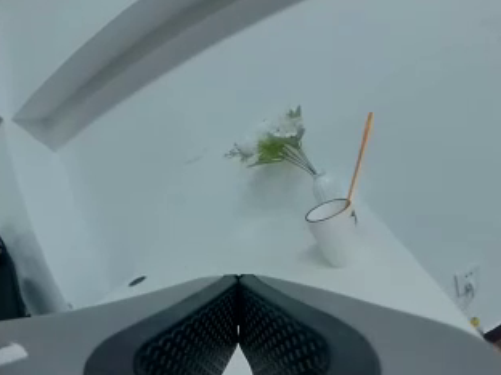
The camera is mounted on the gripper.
The cup — real length? Reply in plain English.
Answer: It's 4.1 inches long.
Find the depth of the cup. Reply in plain English.
Answer: Around 13.4 inches.
